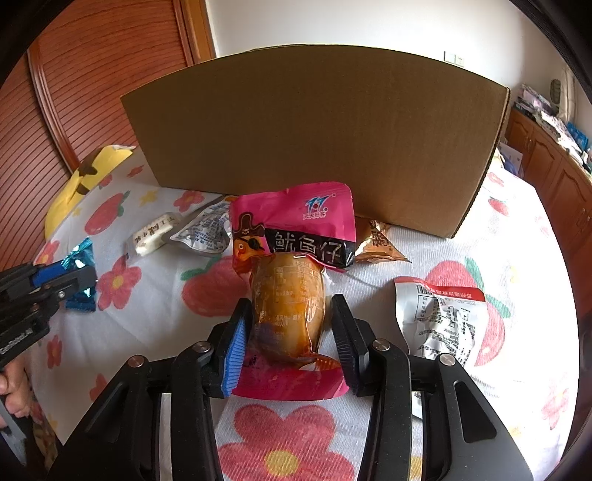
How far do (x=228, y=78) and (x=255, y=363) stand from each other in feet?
0.521

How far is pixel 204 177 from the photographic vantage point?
193mm

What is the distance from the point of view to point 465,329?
88mm

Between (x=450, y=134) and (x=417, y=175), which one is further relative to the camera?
(x=417, y=175)

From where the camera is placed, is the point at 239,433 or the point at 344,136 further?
the point at 344,136

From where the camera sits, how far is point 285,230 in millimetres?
115

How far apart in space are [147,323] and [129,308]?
0.025 meters

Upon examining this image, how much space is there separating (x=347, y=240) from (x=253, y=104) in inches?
3.92

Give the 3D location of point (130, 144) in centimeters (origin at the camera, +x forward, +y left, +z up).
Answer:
(62.3, 58.4, 36.9)

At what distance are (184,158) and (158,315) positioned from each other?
0.446ft

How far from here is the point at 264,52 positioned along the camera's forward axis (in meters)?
0.091

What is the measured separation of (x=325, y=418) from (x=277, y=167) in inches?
6.23

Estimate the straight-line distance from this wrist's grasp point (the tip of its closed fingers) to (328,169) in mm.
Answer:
91

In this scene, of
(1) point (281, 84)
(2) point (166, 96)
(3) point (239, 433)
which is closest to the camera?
(3) point (239, 433)

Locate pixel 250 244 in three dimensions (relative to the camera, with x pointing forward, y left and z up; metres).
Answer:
(0.121, 0.021, 0.001)

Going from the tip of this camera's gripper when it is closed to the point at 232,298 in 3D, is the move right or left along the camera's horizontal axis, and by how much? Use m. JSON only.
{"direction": "left", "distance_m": 0.036}

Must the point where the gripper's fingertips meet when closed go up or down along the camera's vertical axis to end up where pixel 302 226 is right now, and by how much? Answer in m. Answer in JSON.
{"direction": "up", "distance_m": 0.046}

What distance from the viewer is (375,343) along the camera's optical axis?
73 mm

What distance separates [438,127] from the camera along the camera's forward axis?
0.300ft

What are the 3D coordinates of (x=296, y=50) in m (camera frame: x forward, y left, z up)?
(0.086, -0.003, 0.100)

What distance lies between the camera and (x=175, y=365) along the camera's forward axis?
0.061 metres

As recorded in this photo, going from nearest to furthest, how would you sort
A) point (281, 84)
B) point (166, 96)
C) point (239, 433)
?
point (239, 433) → point (281, 84) → point (166, 96)

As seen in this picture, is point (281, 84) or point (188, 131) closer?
point (281, 84)

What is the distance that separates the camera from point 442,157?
0.103 metres

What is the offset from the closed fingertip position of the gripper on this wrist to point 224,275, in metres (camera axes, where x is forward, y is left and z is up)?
(0.017, 0.045, 0.016)

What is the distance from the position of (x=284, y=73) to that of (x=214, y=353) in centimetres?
13.7

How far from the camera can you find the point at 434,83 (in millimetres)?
74
